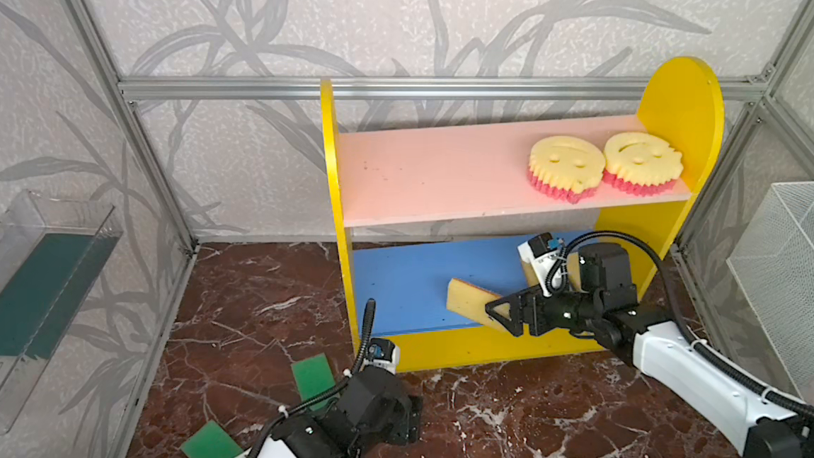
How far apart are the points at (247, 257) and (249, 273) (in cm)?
5.0
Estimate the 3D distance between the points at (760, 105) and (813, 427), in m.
0.731
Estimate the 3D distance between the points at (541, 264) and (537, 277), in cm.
2.2
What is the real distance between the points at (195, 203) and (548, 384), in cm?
86.8
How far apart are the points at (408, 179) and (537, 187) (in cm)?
18.2
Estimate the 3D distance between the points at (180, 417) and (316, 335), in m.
0.290
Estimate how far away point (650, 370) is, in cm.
62.1
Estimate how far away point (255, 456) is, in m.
0.540
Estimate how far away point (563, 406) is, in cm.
96.9
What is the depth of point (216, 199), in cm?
118.9
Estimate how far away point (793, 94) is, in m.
0.937
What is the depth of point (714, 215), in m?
1.176
